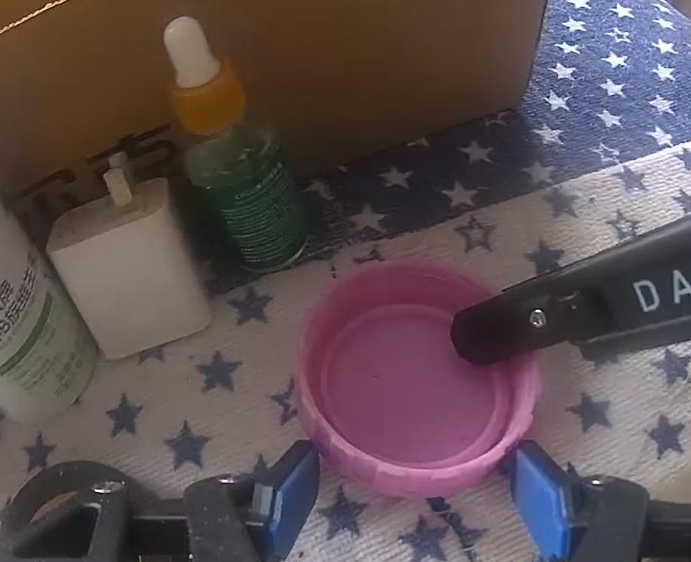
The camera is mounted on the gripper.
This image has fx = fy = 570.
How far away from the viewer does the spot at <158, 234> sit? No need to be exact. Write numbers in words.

one hundred sixty-eight millimetres

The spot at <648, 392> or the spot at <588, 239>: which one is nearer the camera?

the spot at <648, 392>

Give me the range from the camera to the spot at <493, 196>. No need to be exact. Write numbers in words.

two hundred twenty-three millimetres

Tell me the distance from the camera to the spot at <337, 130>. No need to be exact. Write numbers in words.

two hundred twenty millimetres

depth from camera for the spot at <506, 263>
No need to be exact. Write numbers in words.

two hundred three millimetres

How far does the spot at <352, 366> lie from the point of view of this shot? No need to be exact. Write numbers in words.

one hundred sixty-three millimetres

